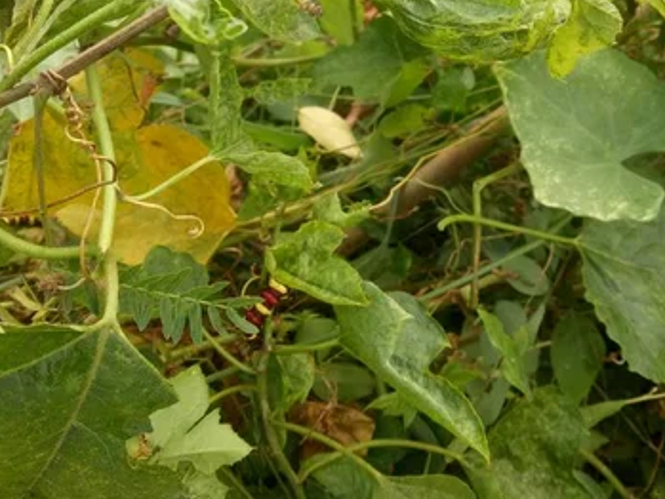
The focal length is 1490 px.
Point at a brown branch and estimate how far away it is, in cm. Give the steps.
Position in the image: (433, 176)
Endpoints: (340, 254), (505, 115)
Apparent size = √((505 - 340)² + (254 - 115)²) = 216 px
Real size ≈ 6.1 cm
Depth = focal length · real size / apparent size = 1490 · 6.1 / 216 = 42.1 cm
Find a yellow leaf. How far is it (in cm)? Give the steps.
Position in the image: (136, 174)
Endpoints: (12, 138), (235, 216)
Apparent size = √((235 - 12)² + (216 - 138)²) = 236 px
Real size ≈ 5.9 cm
Depth = focal length · real size / apparent size = 1490 · 5.9 / 236 = 37.2 cm
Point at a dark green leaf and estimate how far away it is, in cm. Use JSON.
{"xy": [544, 494], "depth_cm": 38.3}
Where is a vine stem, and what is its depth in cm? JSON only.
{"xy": [279, 448], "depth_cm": 37.3}
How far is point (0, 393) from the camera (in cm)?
29.6
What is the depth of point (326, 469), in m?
0.379
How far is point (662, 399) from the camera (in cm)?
43.5
